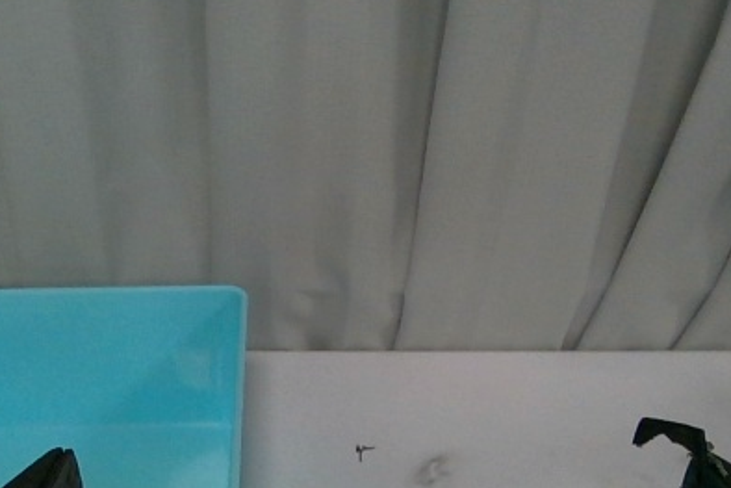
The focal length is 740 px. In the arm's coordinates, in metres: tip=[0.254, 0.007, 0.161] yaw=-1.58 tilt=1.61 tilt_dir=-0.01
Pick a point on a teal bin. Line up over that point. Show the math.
Teal bin: pixel (236, 401)
Where the gripper would land: below the image
Error right in the image ≈ -0.037 m
Error up in the image ≈ 0.222 m
Image right, in the arm's axes = (cos(yaw), sin(yaw)) = (cos(-1.58), sin(-1.58)) = (-0.009, -1.000)
Image up, in the arm's axes = (-sin(yaw), cos(yaw)) = (1.000, -0.009)
Move = error right × image right + error up × image up = -0.037 × (-0.009, -1.000) + 0.222 × (1.000, -0.009) = (0.222, 0.035) m
Goal = tip + move = (0.254, 0.007) + (0.222, 0.035) = (0.476, 0.042) m
Distance to move = √(0.222² + 0.035²) = 0.225 m
Already lined up (within 0.02 m)? 0.225 ≥ 0.02, so no
